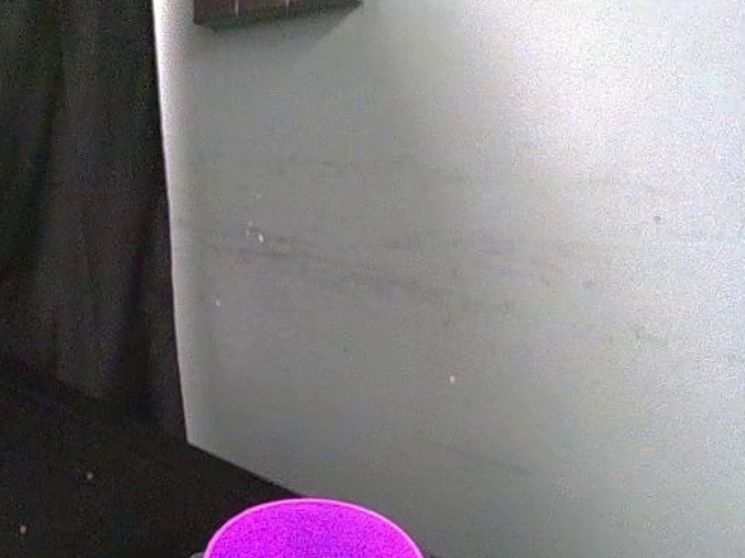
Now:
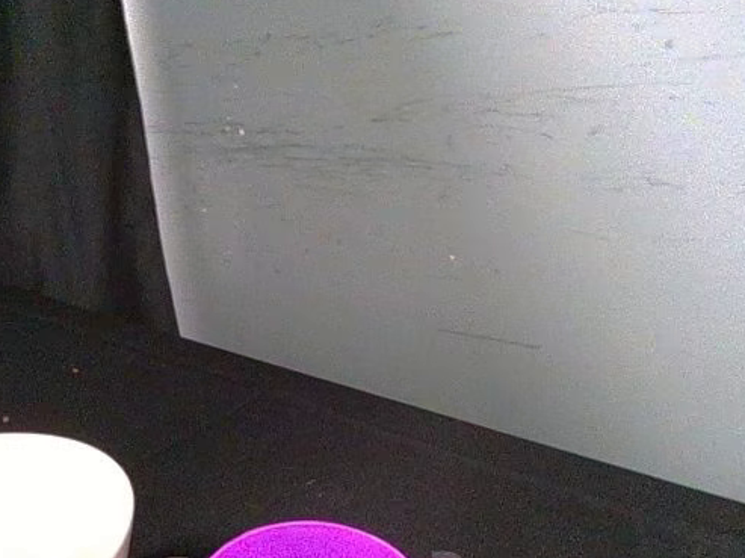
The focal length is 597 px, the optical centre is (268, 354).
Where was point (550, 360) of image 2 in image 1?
[540, 487]
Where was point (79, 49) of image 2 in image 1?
[116, 150]
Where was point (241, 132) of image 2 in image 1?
[260, 238]
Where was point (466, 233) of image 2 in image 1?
[465, 358]
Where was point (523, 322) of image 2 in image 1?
[515, 448]
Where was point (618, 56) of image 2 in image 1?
[611, 222]
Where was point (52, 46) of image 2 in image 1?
[91, 145]
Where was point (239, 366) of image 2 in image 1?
[245, 484]
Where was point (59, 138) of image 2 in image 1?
[89, 227]
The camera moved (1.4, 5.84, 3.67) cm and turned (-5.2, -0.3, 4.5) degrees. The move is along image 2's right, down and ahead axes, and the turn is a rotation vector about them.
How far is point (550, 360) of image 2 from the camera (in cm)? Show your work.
In image 1: (540, 487)
Lens distortion: small
With the camera's turn undone = (540, 487) rotated by (5.2, 0.3, -4.5) degrees = (547, 410)
Shift in y = 410 - 360 = 50 px
Pixels from centre = 410 - 354 = 56 px
Depth = (focal length * move down - pixels from centre * move ahead) / shift = (597 * 5.84 - 56 * 3.67) / 50 = (3486.48 - 205.52) / 50 = 3280.96 / 50 = 65.6 cm
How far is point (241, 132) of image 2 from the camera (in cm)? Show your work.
In image 1: (260, 238)
Lens distortion: small
With the camera's turn undone = (260, 238) rotated by (5.2, 0.3, -4.5) degrees = (252, 182)
Shift in y = 182 - 132 = 50 px
Pixels from centre = 182 - 354 = -172 px
Depth = (focal length * move down - pixels from centre * move ahead) / shift = (597 * 5.84 - (-172) * 3.67) / 50 = (3486.48 - (-631.24)) / 50 = 4117.72 / 50 = 82.4 cm
